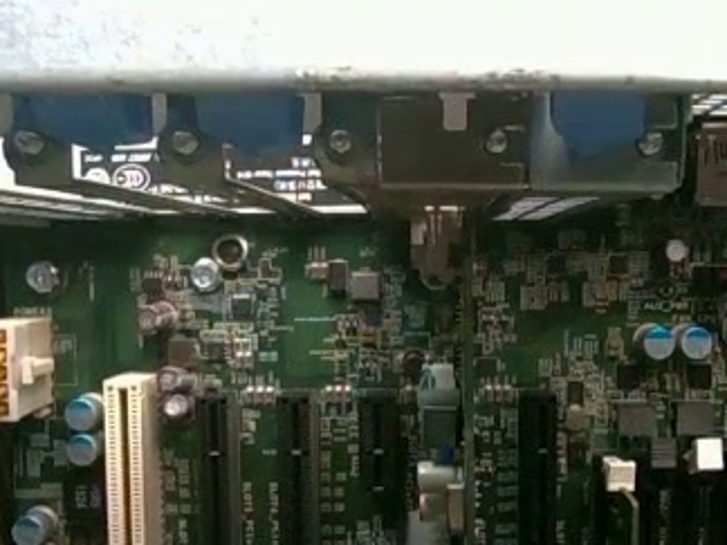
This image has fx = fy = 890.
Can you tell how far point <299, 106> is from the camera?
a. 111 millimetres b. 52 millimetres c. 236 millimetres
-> a.
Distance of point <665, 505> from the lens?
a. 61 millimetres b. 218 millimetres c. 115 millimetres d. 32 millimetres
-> b.
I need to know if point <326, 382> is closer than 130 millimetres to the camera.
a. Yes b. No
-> b.
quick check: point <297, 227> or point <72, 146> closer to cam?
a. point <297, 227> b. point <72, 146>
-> b.
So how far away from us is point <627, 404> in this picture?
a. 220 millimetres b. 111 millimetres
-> a.
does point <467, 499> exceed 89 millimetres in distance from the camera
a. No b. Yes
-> b.
